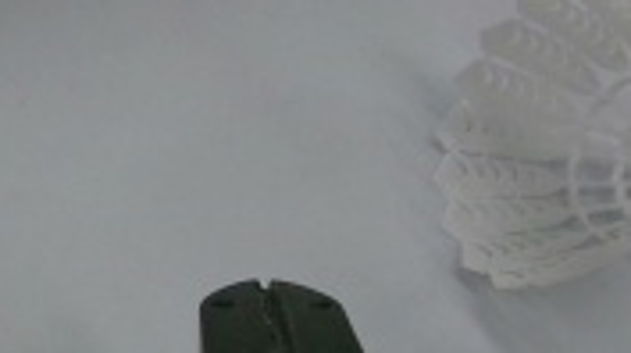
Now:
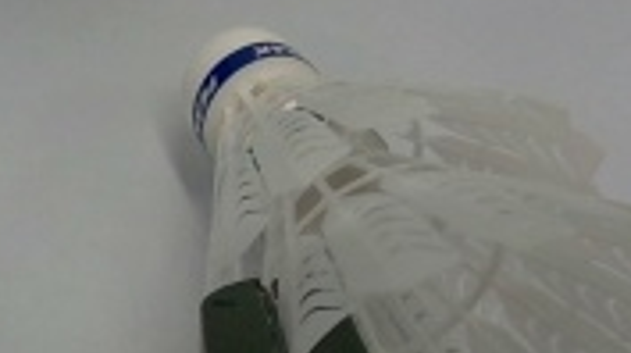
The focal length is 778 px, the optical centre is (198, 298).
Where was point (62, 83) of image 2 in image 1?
out of view
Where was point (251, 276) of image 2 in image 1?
out of view
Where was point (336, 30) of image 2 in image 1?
[6, 217]
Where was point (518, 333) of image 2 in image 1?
out of view
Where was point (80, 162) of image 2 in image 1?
out of view
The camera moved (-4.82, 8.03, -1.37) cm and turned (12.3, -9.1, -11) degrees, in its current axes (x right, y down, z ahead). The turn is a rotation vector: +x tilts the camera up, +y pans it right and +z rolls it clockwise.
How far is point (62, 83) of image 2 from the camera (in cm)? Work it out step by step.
In image 1: out of view, so can't triangulate
Estimated depth: about 17.4 cm
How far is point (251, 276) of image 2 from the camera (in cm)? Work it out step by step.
In image 1: out of view, so can't triangulate
Estimated depth: about 11.1 cm
